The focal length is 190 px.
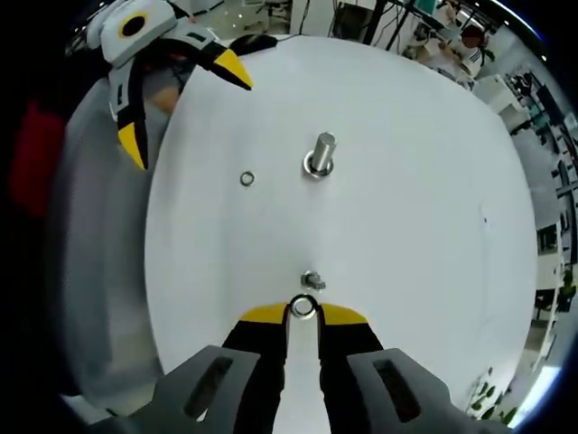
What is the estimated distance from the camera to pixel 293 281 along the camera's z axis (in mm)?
206

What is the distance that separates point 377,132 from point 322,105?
9.3cm

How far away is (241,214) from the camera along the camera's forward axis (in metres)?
0.217

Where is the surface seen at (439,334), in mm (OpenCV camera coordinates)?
(229, 181, 198)

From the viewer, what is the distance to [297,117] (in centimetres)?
24.8

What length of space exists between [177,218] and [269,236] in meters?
0.122

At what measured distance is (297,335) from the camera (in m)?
0.193

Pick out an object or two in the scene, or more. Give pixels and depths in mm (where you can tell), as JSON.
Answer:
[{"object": "small bolt", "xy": [313, 281]}, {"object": "washer", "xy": [302, 308], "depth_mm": 126}]

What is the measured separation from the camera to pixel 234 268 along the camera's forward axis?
0.204 meters

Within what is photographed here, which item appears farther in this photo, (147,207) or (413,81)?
(413,81)

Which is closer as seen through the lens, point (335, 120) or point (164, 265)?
point (164, 265)

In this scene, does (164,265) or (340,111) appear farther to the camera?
(340,111)

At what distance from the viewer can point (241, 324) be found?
3.06 inches

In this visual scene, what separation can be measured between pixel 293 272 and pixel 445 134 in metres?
0.396

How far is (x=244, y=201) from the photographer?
22.0 centimetres

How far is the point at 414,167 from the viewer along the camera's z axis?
246mm

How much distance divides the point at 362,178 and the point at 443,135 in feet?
0.806

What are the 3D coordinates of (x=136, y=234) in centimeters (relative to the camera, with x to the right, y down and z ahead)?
(-22.6, 1.9, 20.3)
